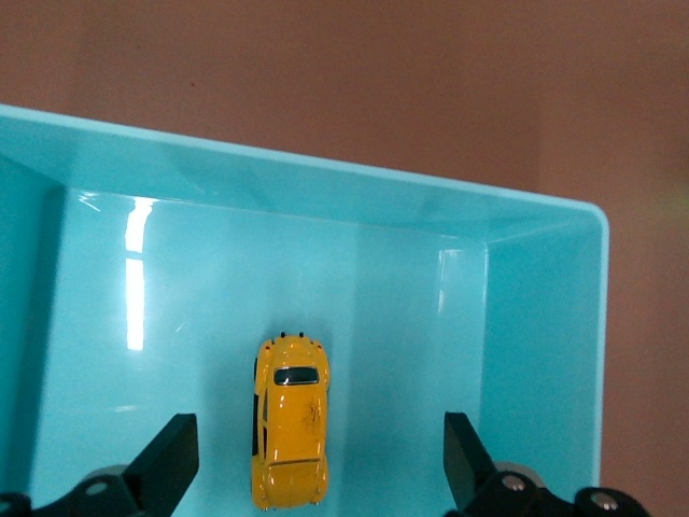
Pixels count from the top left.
On which side, left or right, of the fingers is the yellow beetle car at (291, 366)? Reply in plain English. Answer: The answer is left.
Which way is the teal bin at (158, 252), left or right of the gripper jaws? Reply in plain English. Answer: Left, I think.
Still short of the teal bin after the jaws advance 6 inches straight ahead? Answer: Nope
Compute the distance along the gripper's forward axis from the finger tips to the yellow beetle car. A rough figure will do. Reply in plain English. Answer: Estimated 3 inches.
Looking at the wrist feed, should the fingers be moved up or down to point at the teal bin? Reply in plain English. Answer: The answer is up.
